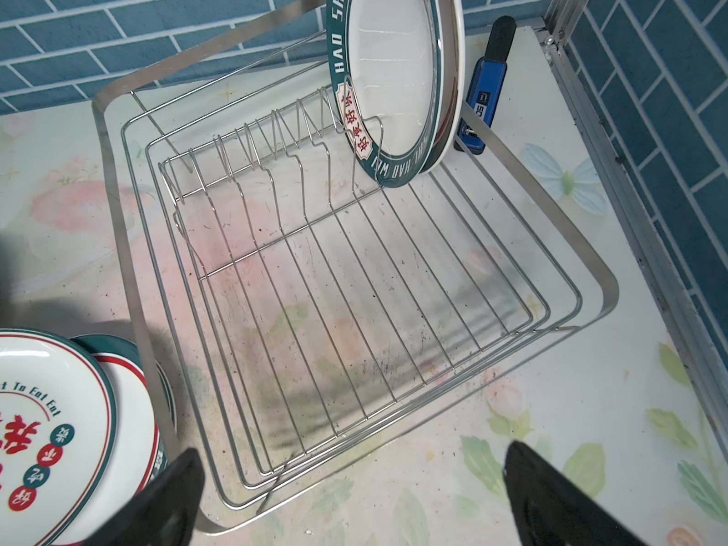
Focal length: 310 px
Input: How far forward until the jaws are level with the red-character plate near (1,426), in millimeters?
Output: 147 millimeters.
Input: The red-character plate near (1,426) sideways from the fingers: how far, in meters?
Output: 0.332 meters left.
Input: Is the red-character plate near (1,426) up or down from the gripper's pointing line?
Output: Down.
